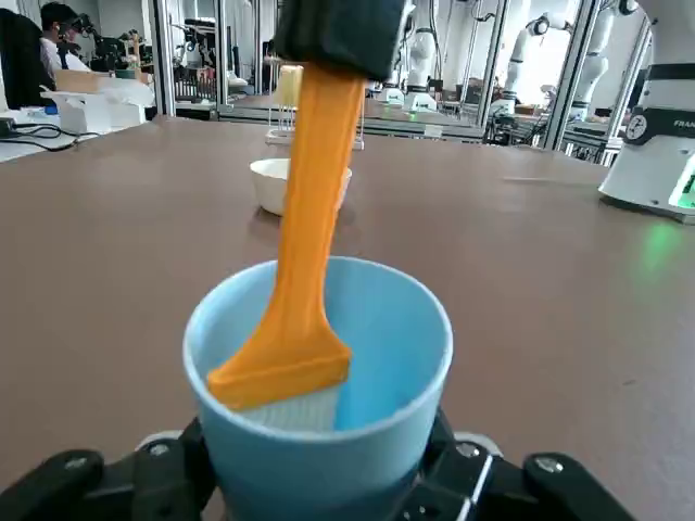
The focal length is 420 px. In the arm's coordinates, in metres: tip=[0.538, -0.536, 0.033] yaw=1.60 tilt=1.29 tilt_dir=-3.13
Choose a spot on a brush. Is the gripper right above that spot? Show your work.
Brush: pixel (305, 272)
Where the gripper would land: (327, 403)
Gap right in the image: about -0.006 m
Gap up in the image: about -0.034 m, ignoring height (the point only appears above the landing spot because of the viewpoint)
Image right, in the arm's axes = (cos(yaw), sin(yaw)) = (cos(1.60), sin(1.60)) = (-0.029, 1.000)
Image up, in the arm's axes = (-sin(yaw), cos(yaw)) = (-1.000, -0.029)
Move = gap right * image right + gap up * image up = -0.006 * (-0.029, 1.000) + (-0.034) * (-1.000, -0.029) = (0.034, -0.005) m
New position = tip + move = (0.538, -0.536) + (0.034, -0.005) = (0.572, -0.541) m
Distance to move = sqrt(0.034^2 + (-0.005)^2) = 0.034 m
Lined up (within 0.02 m)? 0.034 >= 0.02, so no
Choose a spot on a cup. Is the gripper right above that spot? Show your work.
Cup: pixel (375, 364)
Where the gripper would land: (327, 403)
Gap right in the image: about 0.016 m
Gap up in the image: about -0.006 m, ignoring height (the point only appears above the landing spot because of the viewpoint)
Image right, in the arm's axes = (cos(yaw), sin(yaw)) = (cos(1.60), sin(1.60)) = (-0.029, 1.000)
Image up, in the arm's axes = (-sin(yaw), cos(yaw)) = (-1.000, -0.029)
Move = gap right * image right + gap up * image up = 0.016 * (-0.029, 1.000) + (-0.006) * (-1.000, -0.029) = (0.006, 0.016) m
New position = tip + move = (0.538, -0.536) + (0.006, 0.016) = (0.544, -0.520) m
Distance to move = sqrt(0.006^2 + 0.016^2) = 0.017 m
Lined up (within 0.02 m)? 0.017 < 0.02, so yes
